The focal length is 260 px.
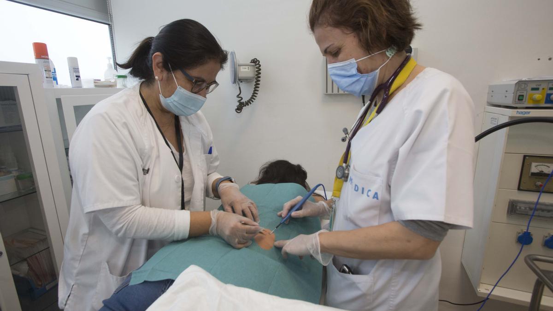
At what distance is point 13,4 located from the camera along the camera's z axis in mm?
1769

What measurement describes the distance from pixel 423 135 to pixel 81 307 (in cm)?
140

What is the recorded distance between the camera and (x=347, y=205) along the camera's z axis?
831mm

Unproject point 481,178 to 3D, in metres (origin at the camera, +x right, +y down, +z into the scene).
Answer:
(1.19, 0.13, 1.53)

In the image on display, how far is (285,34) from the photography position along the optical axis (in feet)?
6.07

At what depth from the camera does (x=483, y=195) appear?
59.6 inches

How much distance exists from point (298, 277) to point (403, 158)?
0.61 m

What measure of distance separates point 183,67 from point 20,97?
912 millimetres

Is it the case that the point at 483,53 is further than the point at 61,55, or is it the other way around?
the point at 61,55

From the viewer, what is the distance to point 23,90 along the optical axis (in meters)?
1.29

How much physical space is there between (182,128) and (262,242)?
639mm

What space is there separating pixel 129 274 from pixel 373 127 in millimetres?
1015

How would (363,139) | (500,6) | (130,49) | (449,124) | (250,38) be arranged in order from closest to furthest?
1. (449,124)
2. (363,139)
3. (500,6)
4. (250,38)
5. (130,49)

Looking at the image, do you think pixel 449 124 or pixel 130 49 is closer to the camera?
pixel 449 124

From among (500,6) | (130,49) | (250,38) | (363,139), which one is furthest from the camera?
(130,49)

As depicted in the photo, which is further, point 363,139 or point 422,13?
point 422,13

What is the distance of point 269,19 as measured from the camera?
1868 mm

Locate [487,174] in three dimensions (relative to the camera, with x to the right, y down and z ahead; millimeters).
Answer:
(1174, 108, 1466)

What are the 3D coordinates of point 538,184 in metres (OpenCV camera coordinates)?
(1.33, 0.15, 1.35)

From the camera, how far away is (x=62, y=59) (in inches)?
82.5

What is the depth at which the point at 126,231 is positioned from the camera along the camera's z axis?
3.09ft

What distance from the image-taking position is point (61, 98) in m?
1.53

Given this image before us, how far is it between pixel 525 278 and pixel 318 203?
1.27 metres
